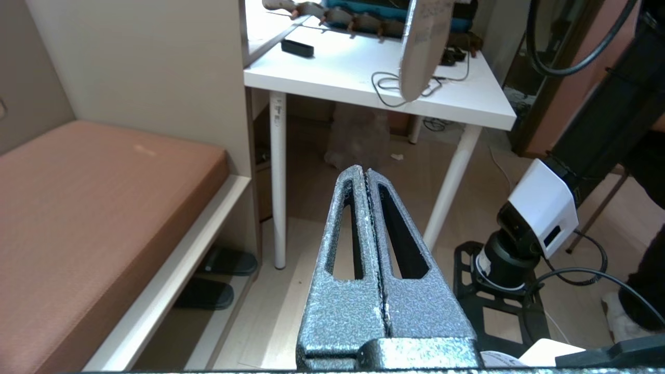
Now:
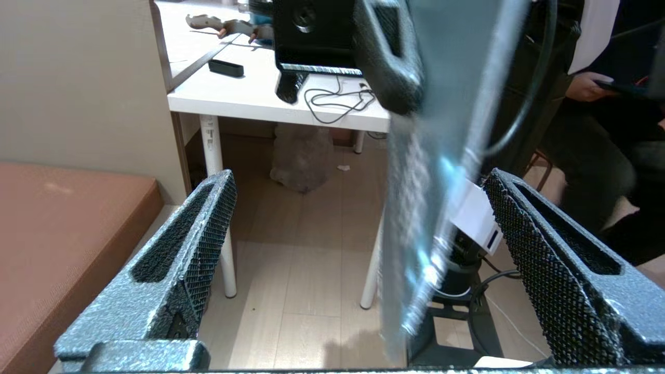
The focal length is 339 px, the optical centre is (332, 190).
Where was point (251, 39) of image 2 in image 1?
[321, 22]
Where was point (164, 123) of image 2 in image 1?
[238, 97]
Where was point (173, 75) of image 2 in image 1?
[250, 52]
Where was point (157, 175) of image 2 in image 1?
[227, 146]
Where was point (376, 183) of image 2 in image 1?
[429, 175]
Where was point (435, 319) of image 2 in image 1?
[484, 309]
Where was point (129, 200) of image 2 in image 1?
[202, 166]
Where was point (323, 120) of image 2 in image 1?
[388, 103]
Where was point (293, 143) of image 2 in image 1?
[350, 127]
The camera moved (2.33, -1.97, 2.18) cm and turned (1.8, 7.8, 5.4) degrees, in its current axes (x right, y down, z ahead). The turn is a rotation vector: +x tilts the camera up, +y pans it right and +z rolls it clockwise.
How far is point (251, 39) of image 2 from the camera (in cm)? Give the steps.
Same point in image 1: (321, 22)
Lens distortion: small
With the camera's turn undone = (321, 22) rotated by (-1.8, -7.8, -5.4) degrees = (259, 36)
Shift in x = 259 - 251 = 8 px, too small to triangulate
Estimated depth: about 104.2 cm
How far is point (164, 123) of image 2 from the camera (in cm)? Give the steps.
Same point in image 1: (238, 97)
Lens distortion: small
With the camera's turn undone = (238, 97) rotated by (-1.8, -7.8, -5.4) degrees = (179, 116)
Shift in x = 179 - 164 = 15 px
Pixels from centre = 179 - 332 = -153 px
Depth = (focal length * move right - pixels from centre * move ahead) / shift = (339 * 2.33 - (-153) * 2.18) / 15 = (789.87 - (-333.54)) / 15 = 1123.41 / 15 = 74.9 cm
